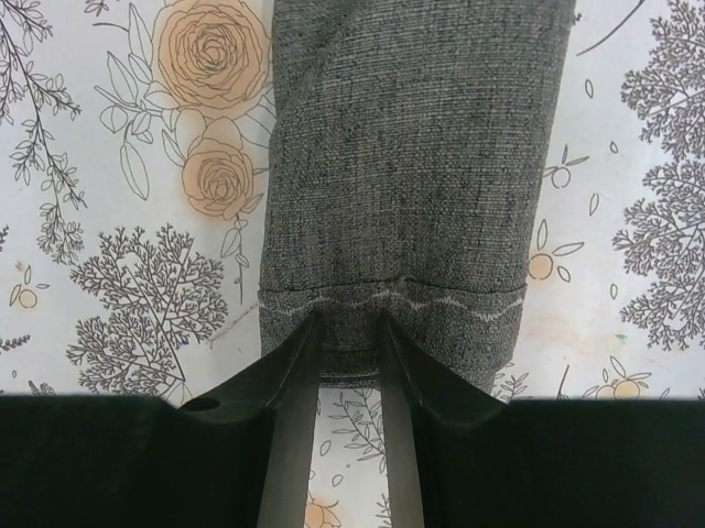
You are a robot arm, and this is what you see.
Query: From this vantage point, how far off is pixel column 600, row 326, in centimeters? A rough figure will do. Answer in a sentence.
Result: Pixel column 600, row 326 has a depth from the camera of 16 centimeters.
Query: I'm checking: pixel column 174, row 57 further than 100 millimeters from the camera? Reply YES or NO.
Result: YES
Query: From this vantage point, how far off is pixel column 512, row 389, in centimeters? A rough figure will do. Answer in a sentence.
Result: The distance between the lens and pixel column 512, row 389 is 16 centimeters.
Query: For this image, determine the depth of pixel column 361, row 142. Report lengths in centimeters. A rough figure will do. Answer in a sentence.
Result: The depth of pixel column 361, row 142 is 13 centimeters.
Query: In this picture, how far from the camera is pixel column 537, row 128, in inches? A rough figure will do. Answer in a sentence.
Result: The camera sees pixel column 537, row 128 at a depth of 5 inches.
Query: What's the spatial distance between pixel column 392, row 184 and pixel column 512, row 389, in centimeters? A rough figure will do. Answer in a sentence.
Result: Taking depth into account, pixel column 392, row 184 and pixel column 512, row 389 are 9 centimeters apart.
